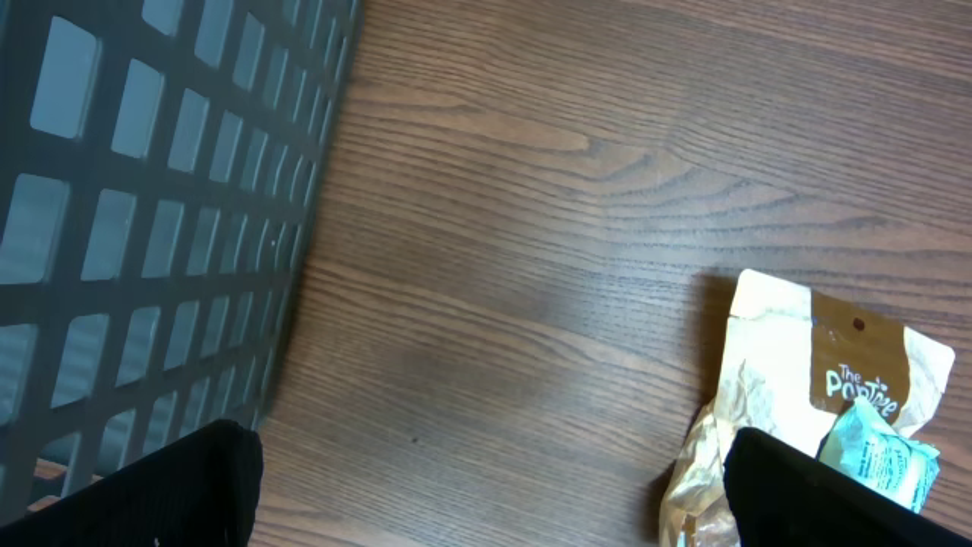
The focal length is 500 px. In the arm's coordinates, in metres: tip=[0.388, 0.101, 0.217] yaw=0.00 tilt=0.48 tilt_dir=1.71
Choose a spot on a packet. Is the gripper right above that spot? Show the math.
Packet: at (886, 461)
Going straight down, the gripper lands at: (509, 333)
Error right in the picture: about 0.186 m
Error up in the picture: about -0.053 m
Picture right, in the arm's axes = (cos(yaw), sin(yaw)) = (cos(0.00), sin(0.00)) = (1.000, 0.000)
Picture up, in the arm's axes = (-sin(yaw), cos(yaw)) = (0.000, 1.000)
Move = error right * picture right + error up * picture up = 0.186 * (1.000, 0.000) + (-0.053) * (0.000, 1.000) = (0.186, -0.053) m
Goal = tip + move = (0.388, 0.101) + (0.186, -0.053) = (0.574, 0.048) m
Distance to move = sqrt(0.186^2 + (-0.053)^2) = 0.193 m
Lined up (within 0.02 m)? 0.193 >= 0.02, so no
